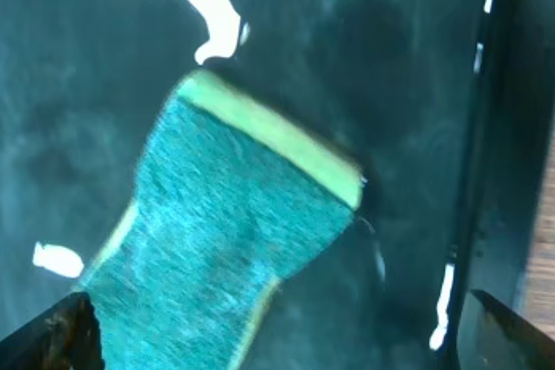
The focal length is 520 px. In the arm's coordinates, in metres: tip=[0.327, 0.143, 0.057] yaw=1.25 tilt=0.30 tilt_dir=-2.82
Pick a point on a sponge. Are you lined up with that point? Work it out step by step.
Sponge: at (242, 207)
Going straight down, the gripper lands at: (306, 233)
Gap right in the image ≈ -0.017 m
Gap up in the image ≈ 0.006 m
Image right, in the arm's axes = (cos(yaw), sin(yaw)) = (cos(1.25), sin(1.25)) = (0.315, 0.949)
Image up, in the arm's axes = (-sin(yaw), cos(yaw)) = (-0.949, 0.315)
Move = gap right × image right + gap up × image up = -0.017 × (0.315, 0.949) + 0.006 × (-0.949, 0.315) = (-0.011, -0.014) m
New position = tip + move = (0.327, 0.143) + (-0.011, -0.014) = (0.316, 0.129) m
Length of the move = √((-0.011)² + (-0.014)²) = 0.018 m
Lined up (within 0.02 m)? 0.018 < 0.02, so yes
